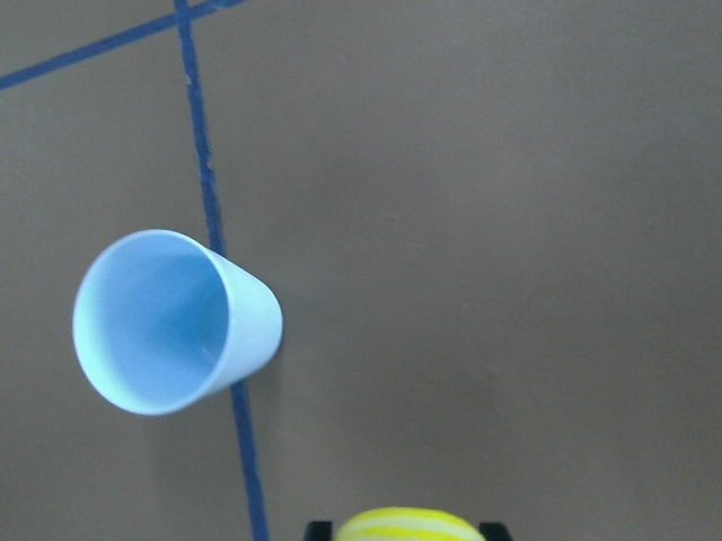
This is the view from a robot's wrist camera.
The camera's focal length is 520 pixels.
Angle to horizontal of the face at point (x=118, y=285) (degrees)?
83
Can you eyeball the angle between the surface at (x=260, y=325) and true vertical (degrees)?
6
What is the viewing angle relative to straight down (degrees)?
15
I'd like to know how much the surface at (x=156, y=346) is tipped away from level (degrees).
86
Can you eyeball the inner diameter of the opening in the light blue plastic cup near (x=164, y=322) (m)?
0.072
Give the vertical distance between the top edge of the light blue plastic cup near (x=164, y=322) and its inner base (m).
0.080
